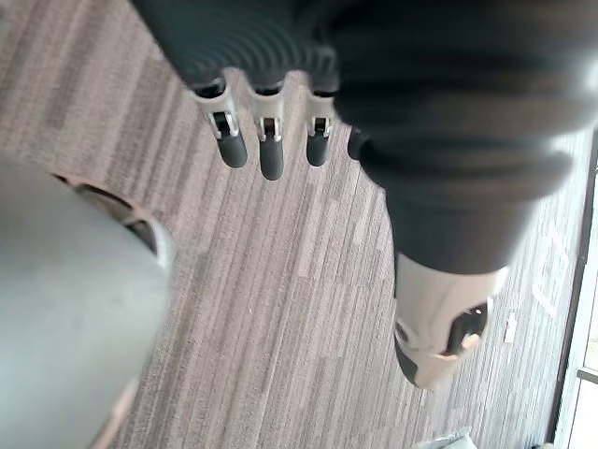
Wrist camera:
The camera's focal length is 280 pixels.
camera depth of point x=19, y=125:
0.443m.
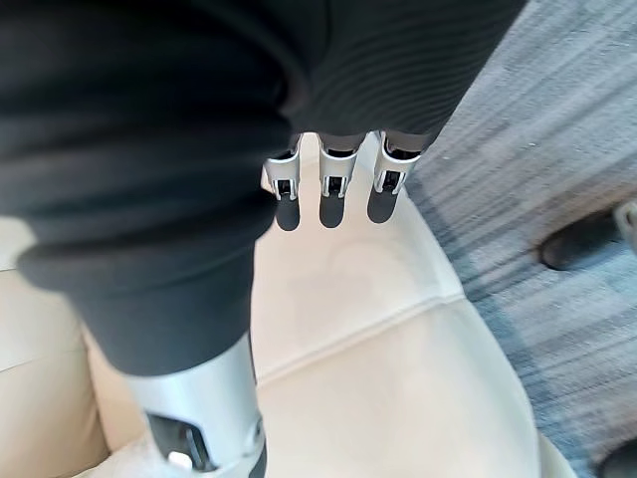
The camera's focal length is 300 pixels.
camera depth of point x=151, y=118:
0.042m.
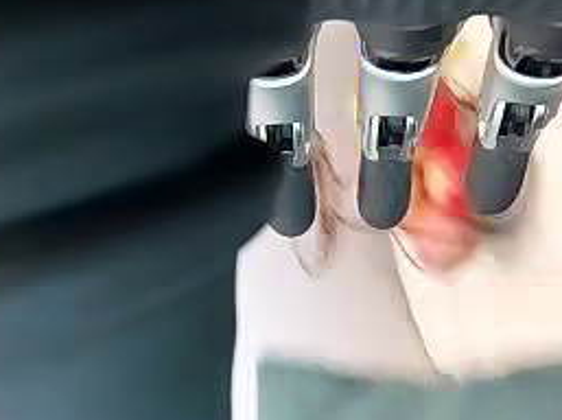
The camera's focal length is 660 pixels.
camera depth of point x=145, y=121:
0.057m.
